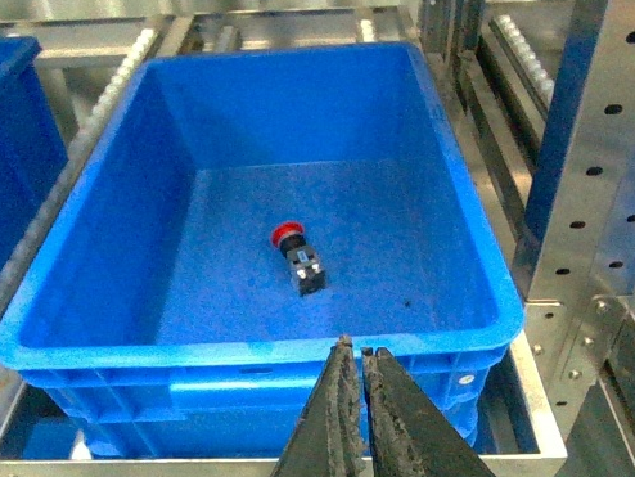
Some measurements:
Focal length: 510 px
Question: What's the z-distance of point x=179, y=124 from the camera?
Answer: Around 68.3 cm

Question: How far would I have to move to get from point x=384, y=166 to point x=311, y=427 in a straight line?
Answer: Around 63.8 cm

Question: I need to know which is nearer the camera, point x=311, y=427 or point x=384, y=166.
Answer: Point x=311, y=427

Question: Determine whether point x=563, y=301 is located at a distance greater than 20 cm from the camera.
Answer: Yes

Question: At what distance from the camera does point x=549, y=435 appear?
Answer: Around 36.3 cm

Question: Which one's nearer, point x=359, y=256 or point x=136, y=305?
Answer: Point x=136, y=305

